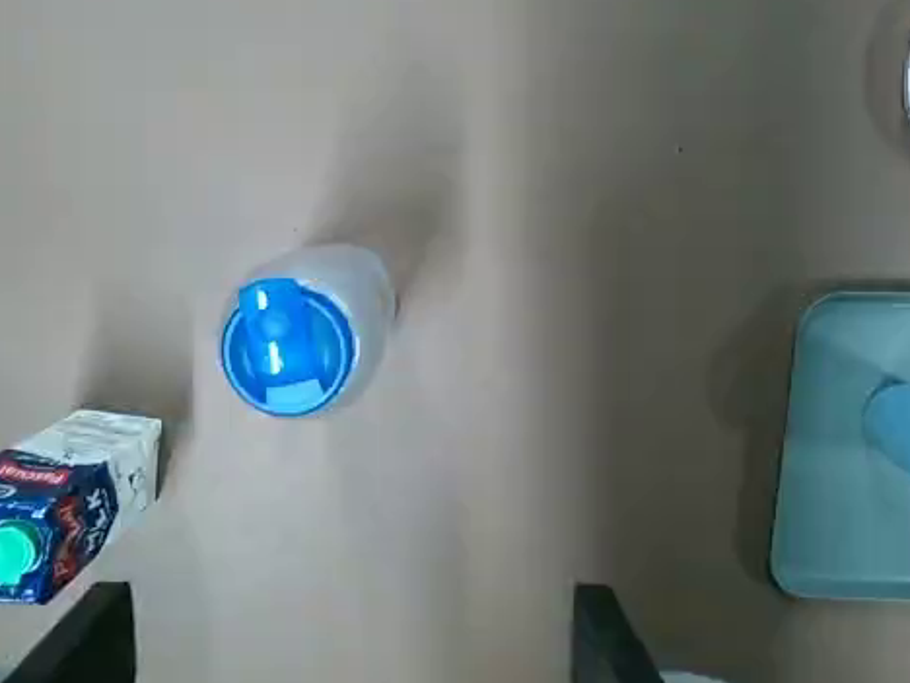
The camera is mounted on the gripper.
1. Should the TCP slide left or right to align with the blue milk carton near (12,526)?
left
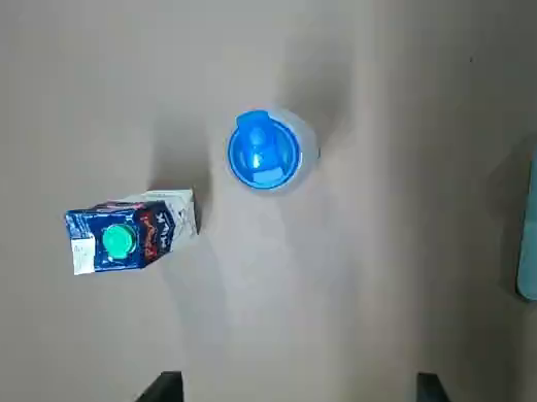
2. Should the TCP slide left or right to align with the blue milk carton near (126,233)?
left
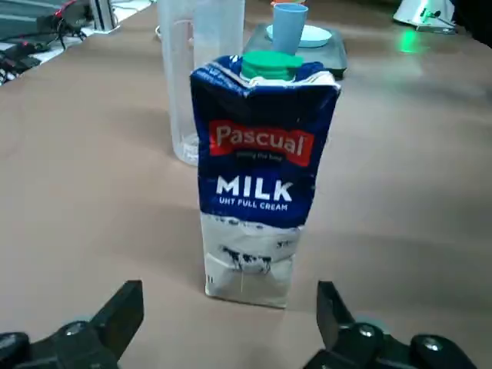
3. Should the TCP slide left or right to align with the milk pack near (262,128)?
right
